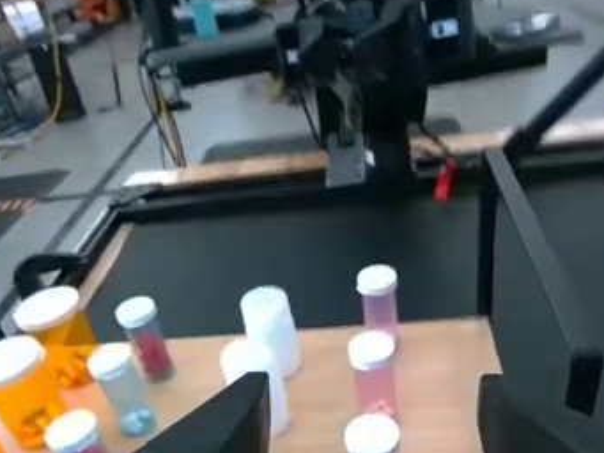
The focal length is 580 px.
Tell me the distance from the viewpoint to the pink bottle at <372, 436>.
11.0 inches.

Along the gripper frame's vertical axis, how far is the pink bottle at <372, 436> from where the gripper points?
Down 4.1 inches.

